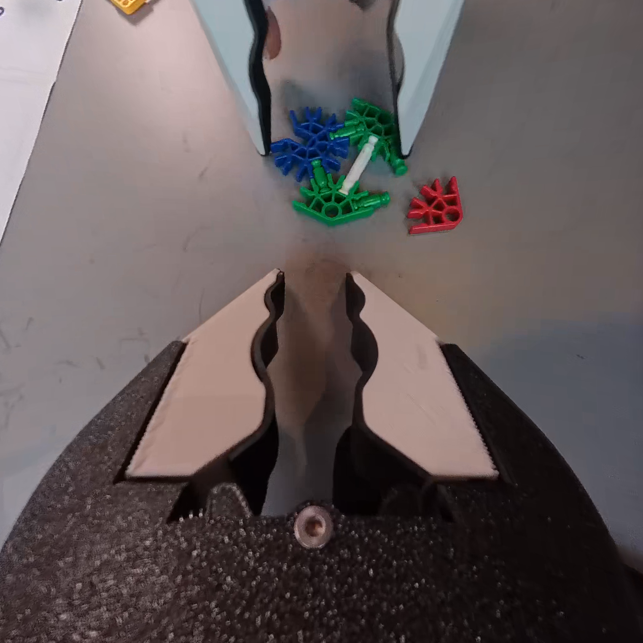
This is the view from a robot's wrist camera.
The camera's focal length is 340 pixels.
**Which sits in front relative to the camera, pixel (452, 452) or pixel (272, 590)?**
pixel (272, 590)

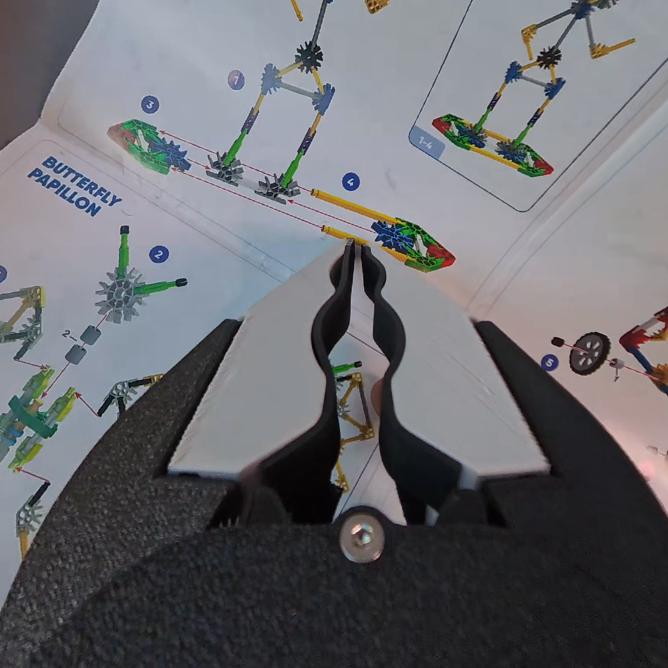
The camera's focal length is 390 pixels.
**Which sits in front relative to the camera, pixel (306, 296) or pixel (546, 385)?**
pixel (546, 385)

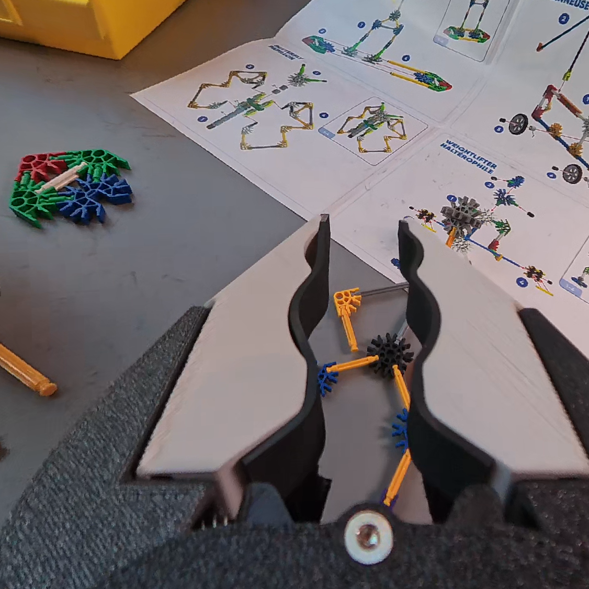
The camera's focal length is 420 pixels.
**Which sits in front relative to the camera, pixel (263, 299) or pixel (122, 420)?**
pixel (122, 420)

